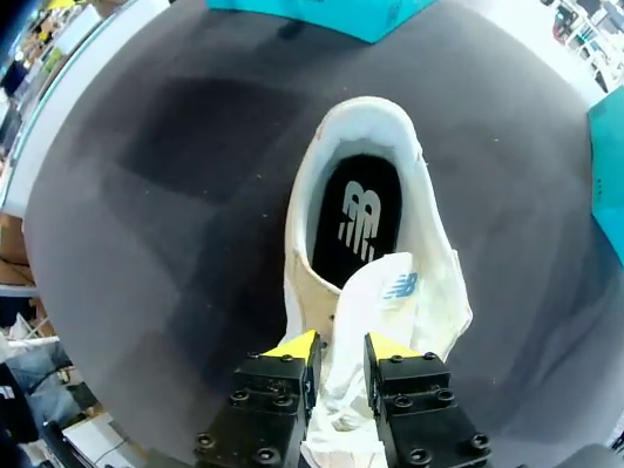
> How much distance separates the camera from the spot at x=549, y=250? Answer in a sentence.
The distance between the lens and the spot at x=549, y=250 is 0.187 meters.
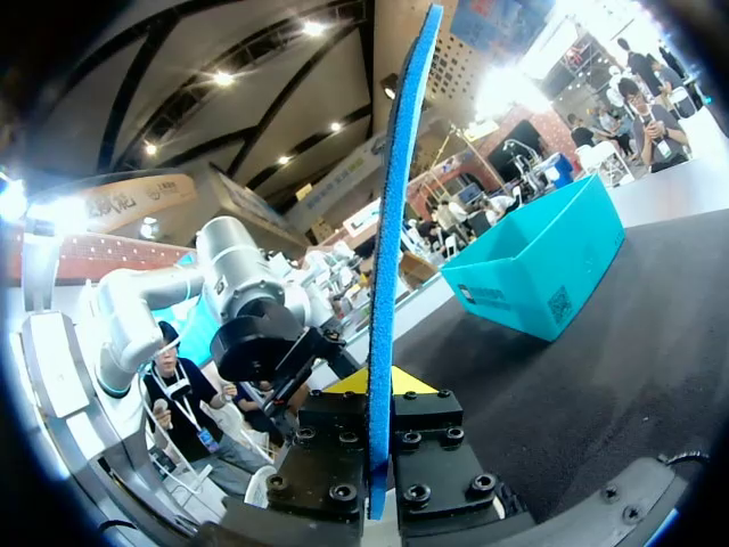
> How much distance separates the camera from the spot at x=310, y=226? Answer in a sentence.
The distance between the lens and the spot at x=310, y=226 is 6.687 meters.
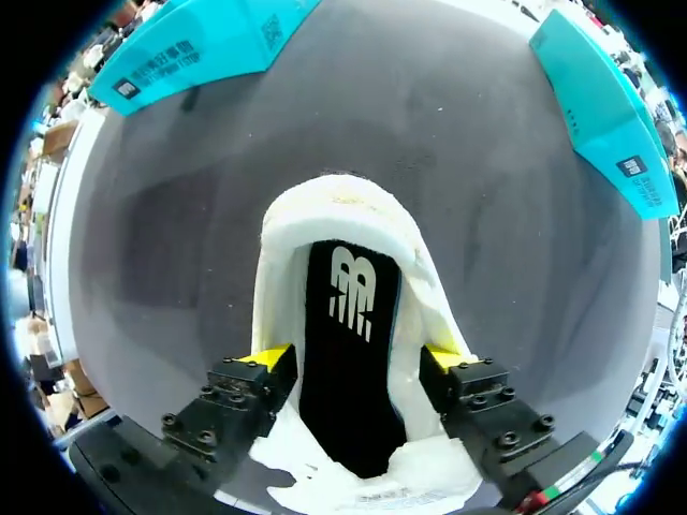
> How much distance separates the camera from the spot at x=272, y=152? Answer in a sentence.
The distance between the lens and the spot at x=272, y=152 is 0.175 meters.
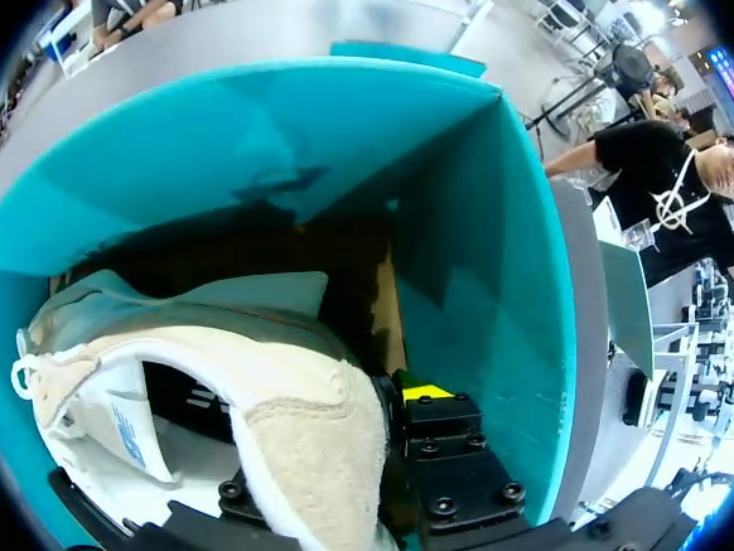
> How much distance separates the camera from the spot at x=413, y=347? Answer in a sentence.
The distance between the lens and the spot at x=413, y=347 is 0.173 meters.
